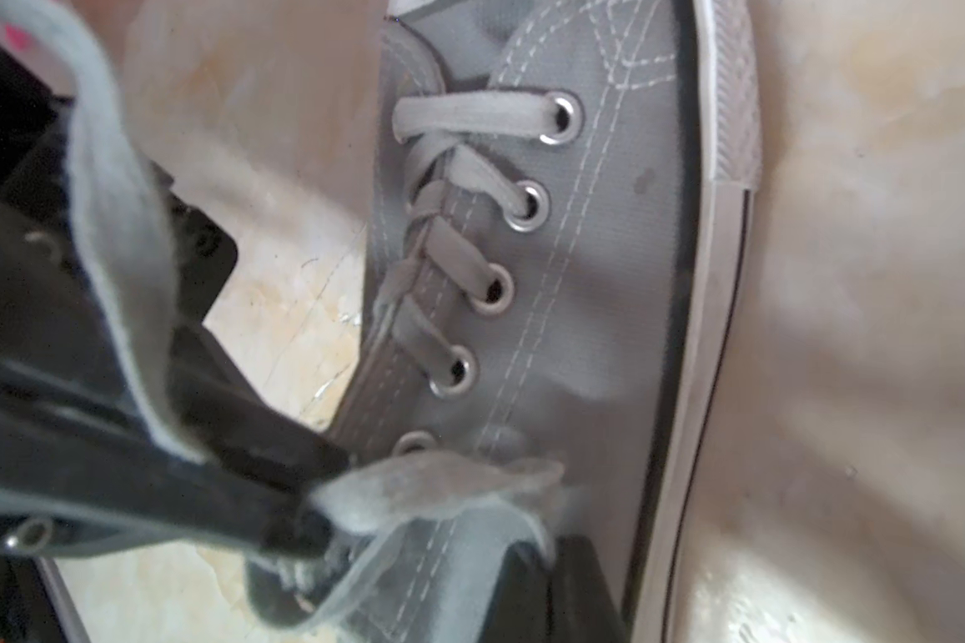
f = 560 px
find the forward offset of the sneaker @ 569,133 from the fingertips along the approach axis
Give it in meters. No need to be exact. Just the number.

0.04

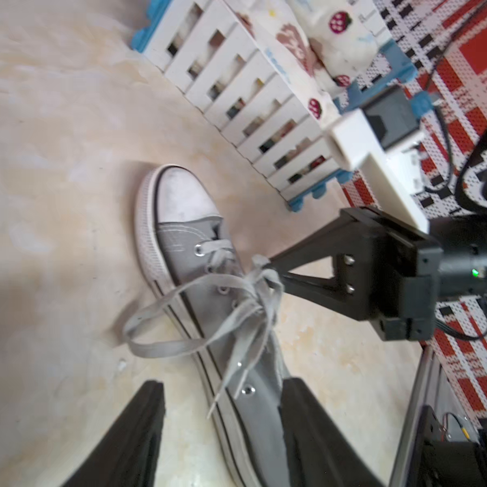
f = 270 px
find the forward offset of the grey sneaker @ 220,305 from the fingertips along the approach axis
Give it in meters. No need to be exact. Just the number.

0.09

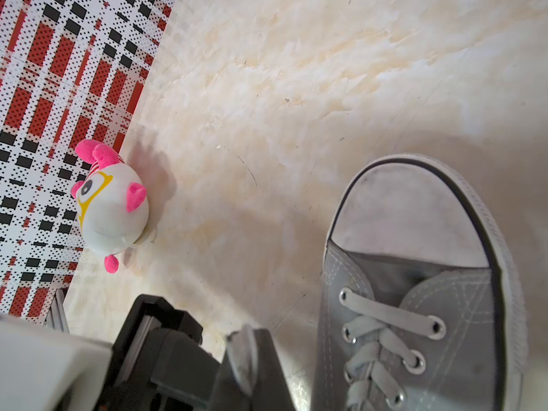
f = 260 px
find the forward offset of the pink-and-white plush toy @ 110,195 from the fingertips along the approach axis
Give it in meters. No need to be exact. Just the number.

0.24

